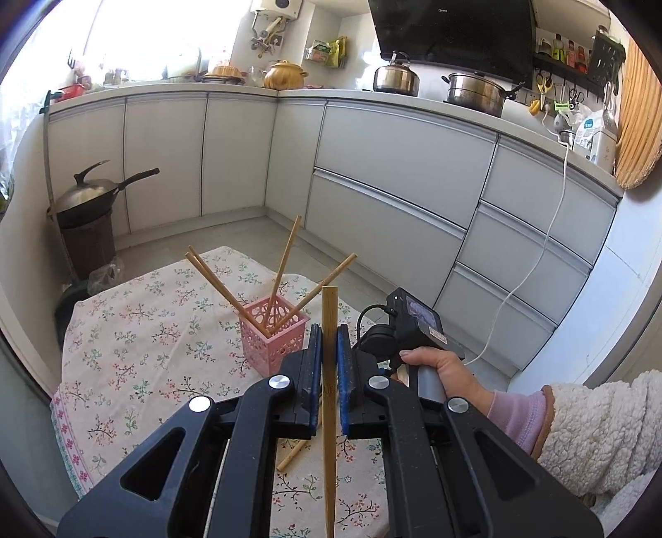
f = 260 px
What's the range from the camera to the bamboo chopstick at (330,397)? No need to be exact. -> 11 cm
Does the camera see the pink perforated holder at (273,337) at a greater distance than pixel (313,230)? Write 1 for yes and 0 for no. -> 0
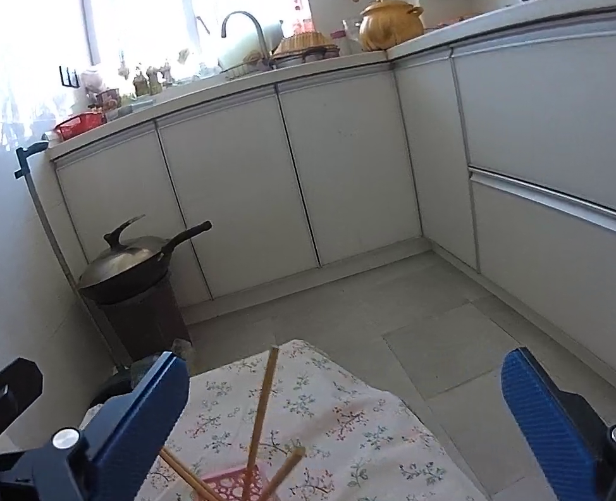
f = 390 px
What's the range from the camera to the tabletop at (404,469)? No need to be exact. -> 39 cm
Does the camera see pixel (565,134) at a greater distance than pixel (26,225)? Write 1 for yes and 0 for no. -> 0
